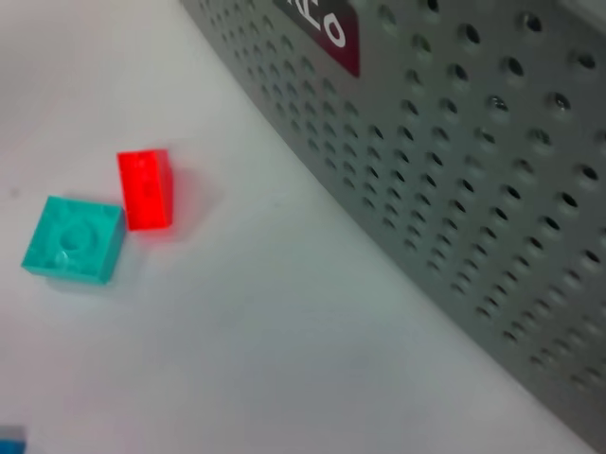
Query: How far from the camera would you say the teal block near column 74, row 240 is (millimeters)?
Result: 226 millimeters
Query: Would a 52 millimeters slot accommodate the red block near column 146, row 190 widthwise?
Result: yes
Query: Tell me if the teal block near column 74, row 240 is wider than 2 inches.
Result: no
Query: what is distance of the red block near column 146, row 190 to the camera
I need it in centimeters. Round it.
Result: 23 centimeters
